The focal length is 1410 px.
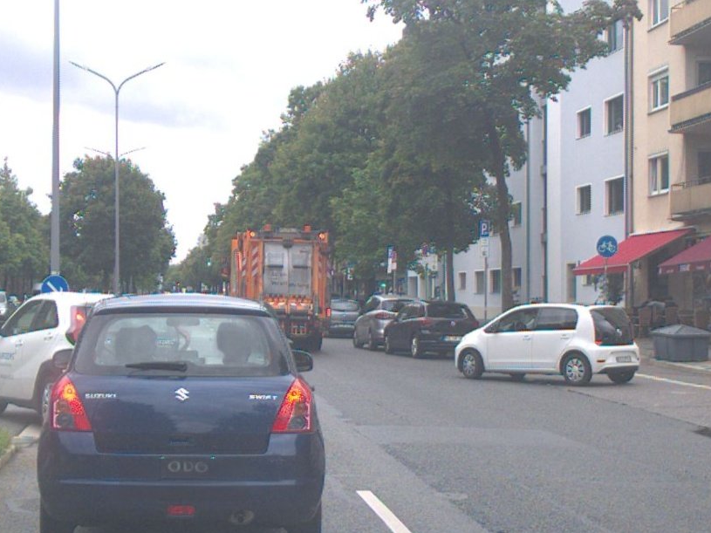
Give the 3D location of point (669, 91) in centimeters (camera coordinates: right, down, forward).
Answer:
(1036, -554, 4796)

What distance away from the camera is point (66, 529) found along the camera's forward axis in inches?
305

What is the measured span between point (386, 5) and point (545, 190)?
28.3 m

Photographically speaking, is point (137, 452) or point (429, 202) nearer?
point (137, 452)

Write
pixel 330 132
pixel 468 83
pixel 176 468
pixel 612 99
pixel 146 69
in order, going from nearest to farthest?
pixel 176 468, pixel 468 83, pixel 612 99, pixel 146 69, pixel 330 132

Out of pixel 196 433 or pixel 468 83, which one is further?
pixel 468 83

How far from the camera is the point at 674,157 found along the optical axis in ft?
157

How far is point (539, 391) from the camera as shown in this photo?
2436cm

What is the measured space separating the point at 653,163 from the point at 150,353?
1685 inches

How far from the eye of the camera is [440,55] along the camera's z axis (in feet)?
122

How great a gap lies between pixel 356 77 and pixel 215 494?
55885 millimetres

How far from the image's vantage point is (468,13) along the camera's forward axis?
118ft

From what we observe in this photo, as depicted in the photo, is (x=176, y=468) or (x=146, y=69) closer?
(x=176, y=468)

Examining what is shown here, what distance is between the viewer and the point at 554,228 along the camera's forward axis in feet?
204

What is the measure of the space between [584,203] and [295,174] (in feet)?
42.9

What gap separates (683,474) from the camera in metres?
13.2

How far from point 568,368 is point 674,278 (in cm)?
2212

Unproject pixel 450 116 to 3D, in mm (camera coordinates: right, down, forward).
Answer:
(2370, -3584, 35772)

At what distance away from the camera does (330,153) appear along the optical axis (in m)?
61.8

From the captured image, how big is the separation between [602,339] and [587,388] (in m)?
1.17

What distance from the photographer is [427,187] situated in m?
42.9

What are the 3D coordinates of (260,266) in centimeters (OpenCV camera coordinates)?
(-259, 0, 3821)

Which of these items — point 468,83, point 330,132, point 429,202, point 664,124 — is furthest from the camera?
point 330,132
